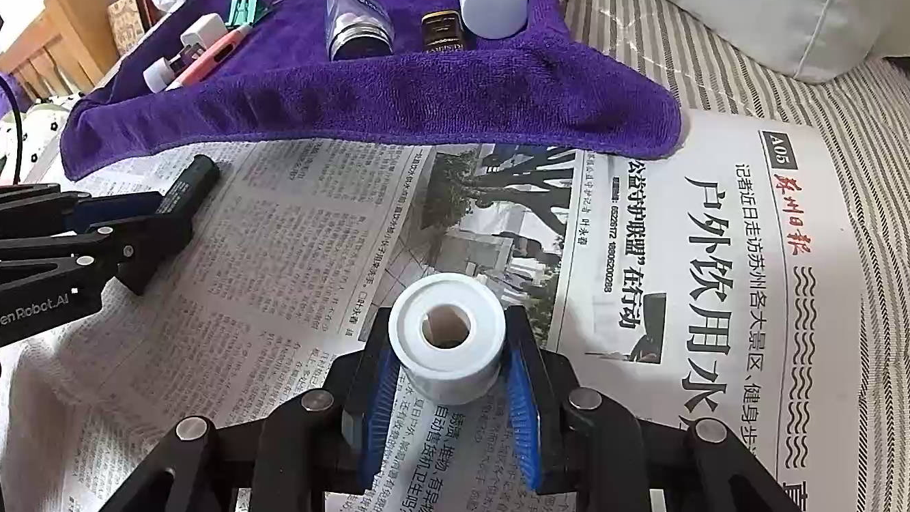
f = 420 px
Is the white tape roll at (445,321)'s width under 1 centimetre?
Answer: No
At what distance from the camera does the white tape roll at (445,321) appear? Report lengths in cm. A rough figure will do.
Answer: 11 centimetres
